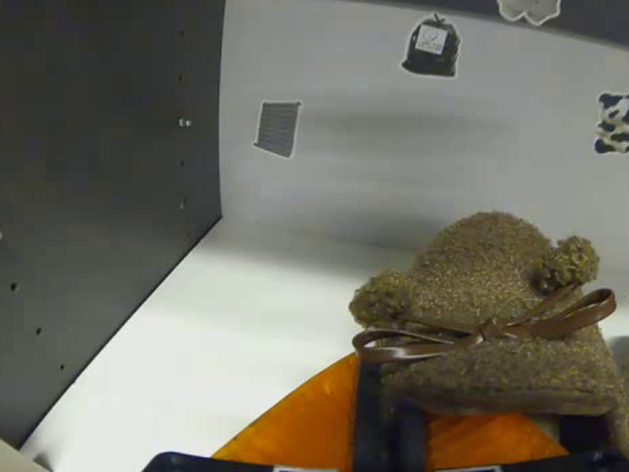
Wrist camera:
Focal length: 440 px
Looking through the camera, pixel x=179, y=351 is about 242 millimeters away.
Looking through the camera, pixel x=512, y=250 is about 148 millimeters away.
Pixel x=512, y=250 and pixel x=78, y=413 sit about 231 millimeters from each other.
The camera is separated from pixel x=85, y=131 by 181 millimeters.
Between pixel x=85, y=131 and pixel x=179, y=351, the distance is 147 millimeters.
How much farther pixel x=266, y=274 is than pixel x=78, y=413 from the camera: 122 millimeters.
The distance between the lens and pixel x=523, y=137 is 269 millimeters.
